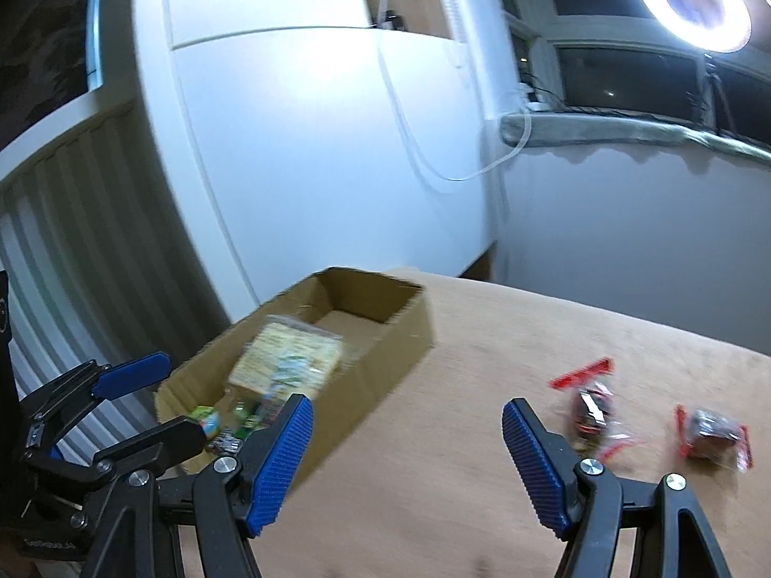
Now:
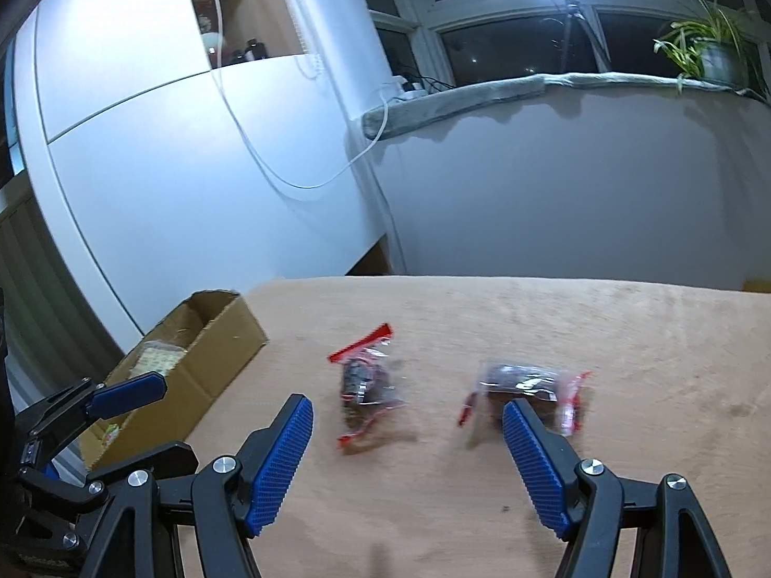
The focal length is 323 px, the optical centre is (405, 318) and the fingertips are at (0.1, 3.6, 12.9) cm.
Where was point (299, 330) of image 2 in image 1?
[477, 339]
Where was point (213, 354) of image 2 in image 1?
[390, 353]
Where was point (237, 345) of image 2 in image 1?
[411, 345]
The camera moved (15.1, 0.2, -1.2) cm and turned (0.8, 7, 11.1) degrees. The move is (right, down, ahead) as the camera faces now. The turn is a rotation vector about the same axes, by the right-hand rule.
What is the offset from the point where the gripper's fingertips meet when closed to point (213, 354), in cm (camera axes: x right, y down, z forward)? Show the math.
Same point in image 1: (390, 353)
Lens distortion: too large to triangulate
Depth ≈ 27.7 cm
Right of the camera ≈ -18.9 cm
Down from the camera ≈ 3.6 cm
From the fingertips = (right, down, depth) − fingertips = (-18.9, 3.6, 27.7) − (0.1, 3.6, 12.9) = (-19.0, 0.0, 14.8) cm
Would closing now pinch that exact spot? no
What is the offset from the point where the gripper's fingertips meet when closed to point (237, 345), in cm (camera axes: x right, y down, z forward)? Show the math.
Same point in image 1: (411, 345)
Lens distortion: too large to triangulate
Depth ≈ 30.4 cm
Right of the camera ≈ -17.5 cm
Down from the camera ≈ 2.9 cm
From the fingertips = (right, down, depth) − fingertips = (-17.5, 2.9, 30.4) − (0.1, 3.6, 12.9) = (-17.6, -0.7, 17.5) cm
Would closing now pinch that exact spot? no
